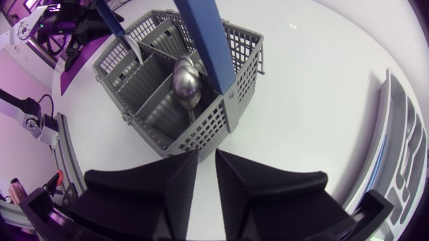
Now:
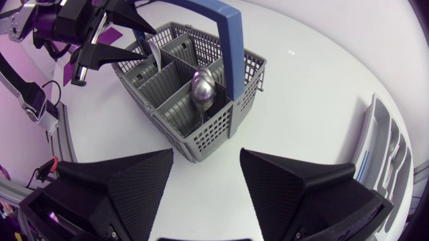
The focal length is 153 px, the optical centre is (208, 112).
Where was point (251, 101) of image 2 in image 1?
[252, 87]
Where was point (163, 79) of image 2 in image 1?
[145, 75]
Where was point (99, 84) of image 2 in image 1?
[91, 86]
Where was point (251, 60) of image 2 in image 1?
[245, 38]
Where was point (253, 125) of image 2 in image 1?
[256, 114]
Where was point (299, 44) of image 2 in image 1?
[301, 16]
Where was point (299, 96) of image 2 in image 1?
[307, 75]
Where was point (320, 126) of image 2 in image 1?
[332, 109]
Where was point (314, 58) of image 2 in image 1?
[318, 31]
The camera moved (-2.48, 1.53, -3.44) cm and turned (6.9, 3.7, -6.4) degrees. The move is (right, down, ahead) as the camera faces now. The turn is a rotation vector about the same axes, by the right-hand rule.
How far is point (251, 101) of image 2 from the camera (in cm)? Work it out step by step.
Same point in image 1: (252, 87)
Lens distortion: small
Corrected for the turn = (252, 87) rotated by (-6.9, -3.7, 6.4) degrees = (243, 110)
Parallax in y = 110 - 101 = 9 px, too small to triangulate
Depth ≈ 23.9 cm
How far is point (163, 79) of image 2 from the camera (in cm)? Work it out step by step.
Same point in image 1: (145, 75)
Lens distortion: too large to triangulate
Depth ≈ 21.4 cm
